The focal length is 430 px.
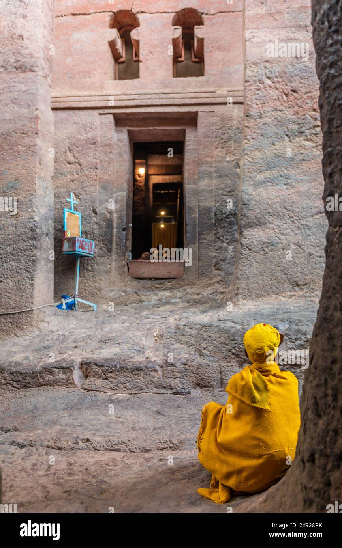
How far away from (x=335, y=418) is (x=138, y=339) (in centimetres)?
321

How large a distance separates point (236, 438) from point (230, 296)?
3.14 meters

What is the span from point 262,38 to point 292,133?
4.15 ft

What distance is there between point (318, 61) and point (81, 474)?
245 cm

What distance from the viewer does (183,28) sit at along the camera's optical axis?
6.48m

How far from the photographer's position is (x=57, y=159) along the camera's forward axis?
5906 millimetres

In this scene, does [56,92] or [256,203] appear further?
[56,92]

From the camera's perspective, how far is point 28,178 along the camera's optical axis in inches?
204

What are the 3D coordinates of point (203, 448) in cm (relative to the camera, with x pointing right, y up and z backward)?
(17, -89, -221)

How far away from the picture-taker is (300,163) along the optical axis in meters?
5.00

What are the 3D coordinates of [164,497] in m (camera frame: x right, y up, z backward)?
(-0.03, -1.09, -2.11)

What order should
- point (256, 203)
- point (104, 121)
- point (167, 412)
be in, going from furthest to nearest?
point (104, 121)
point (256, 203)
point (167, 412)

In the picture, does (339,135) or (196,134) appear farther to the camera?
(196,134)

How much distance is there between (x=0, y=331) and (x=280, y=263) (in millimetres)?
3208

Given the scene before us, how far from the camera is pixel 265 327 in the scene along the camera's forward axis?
2.10 m

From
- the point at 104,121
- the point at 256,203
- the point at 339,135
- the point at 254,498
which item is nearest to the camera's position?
the point at 339,135

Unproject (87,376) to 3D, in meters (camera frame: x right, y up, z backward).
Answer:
(-0.80, -0.97, -4.10)

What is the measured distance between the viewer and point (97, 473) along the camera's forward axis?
258cm

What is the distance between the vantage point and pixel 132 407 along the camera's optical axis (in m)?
3.65

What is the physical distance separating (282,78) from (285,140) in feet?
2.55

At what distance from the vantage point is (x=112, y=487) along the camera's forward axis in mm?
2344

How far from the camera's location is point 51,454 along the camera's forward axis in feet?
9.52
